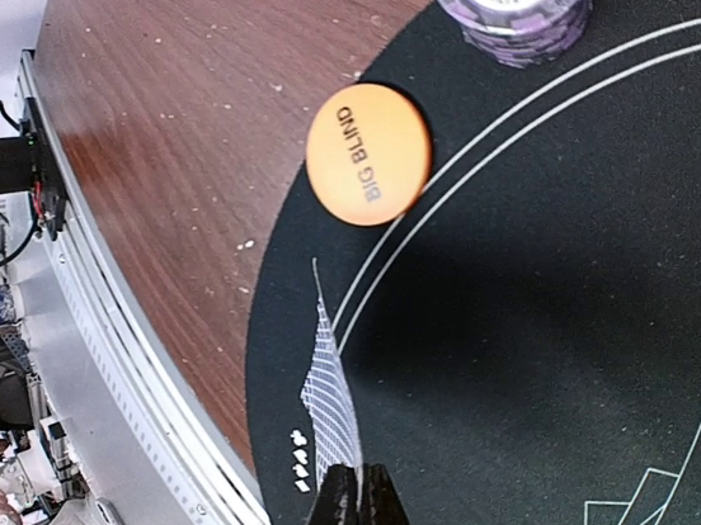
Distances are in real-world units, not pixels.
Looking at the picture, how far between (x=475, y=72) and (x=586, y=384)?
0.330 feet

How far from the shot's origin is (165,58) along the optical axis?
214mm

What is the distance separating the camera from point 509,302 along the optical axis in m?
0.13

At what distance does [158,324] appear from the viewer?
270mm

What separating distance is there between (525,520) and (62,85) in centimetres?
48.4

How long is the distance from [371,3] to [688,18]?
0.10 metres

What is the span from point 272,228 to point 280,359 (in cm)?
6.0

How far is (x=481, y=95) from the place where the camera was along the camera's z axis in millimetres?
118

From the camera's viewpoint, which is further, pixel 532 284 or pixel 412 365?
pixel 412 365

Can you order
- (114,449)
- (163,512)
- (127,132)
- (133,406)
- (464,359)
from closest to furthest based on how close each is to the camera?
(464,359) → (127,132) → (133,406) → (163,512) → (114,449)

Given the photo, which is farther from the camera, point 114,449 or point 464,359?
point 114,449

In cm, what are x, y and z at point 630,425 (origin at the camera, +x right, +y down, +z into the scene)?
(8.6, 5.1, 10.7)

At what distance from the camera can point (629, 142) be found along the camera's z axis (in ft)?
0.32

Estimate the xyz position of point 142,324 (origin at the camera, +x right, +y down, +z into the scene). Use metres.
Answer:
(-0.150, 0.045, 0.286)

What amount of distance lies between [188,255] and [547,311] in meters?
0.19

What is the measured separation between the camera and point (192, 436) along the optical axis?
27.5cm

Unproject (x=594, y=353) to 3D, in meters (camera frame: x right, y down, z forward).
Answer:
(0.072, 0.027, 0.112)

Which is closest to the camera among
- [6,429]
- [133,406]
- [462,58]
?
[462,58]

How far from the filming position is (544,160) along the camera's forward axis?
11.2 cm

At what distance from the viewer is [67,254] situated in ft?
1.19

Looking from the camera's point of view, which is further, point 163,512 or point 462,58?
point 163,512

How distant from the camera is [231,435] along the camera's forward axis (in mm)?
241

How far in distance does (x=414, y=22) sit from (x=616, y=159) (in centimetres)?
7.6
